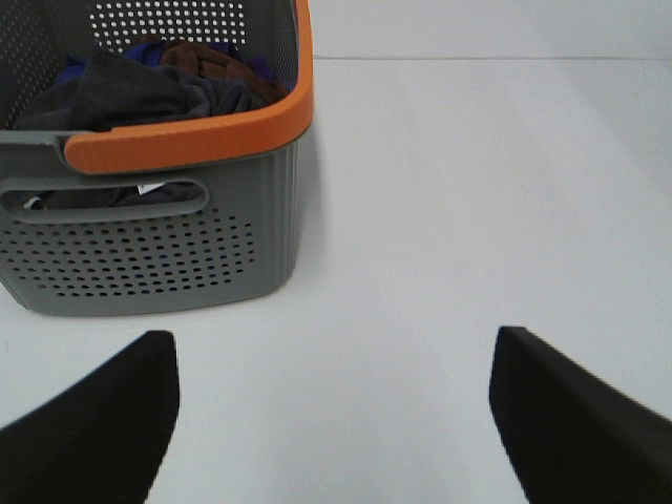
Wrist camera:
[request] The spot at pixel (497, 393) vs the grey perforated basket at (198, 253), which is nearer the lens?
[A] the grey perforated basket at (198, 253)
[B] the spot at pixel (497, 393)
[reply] B
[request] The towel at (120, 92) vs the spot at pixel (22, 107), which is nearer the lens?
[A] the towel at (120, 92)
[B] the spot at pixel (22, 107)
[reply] A
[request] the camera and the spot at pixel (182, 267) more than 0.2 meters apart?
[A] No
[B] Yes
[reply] B
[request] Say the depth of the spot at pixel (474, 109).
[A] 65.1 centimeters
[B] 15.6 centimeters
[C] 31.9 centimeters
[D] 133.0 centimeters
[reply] A
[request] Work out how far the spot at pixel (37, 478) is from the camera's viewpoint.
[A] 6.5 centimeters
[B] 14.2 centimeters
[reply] A
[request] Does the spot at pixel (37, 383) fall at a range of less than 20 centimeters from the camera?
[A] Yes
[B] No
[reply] B
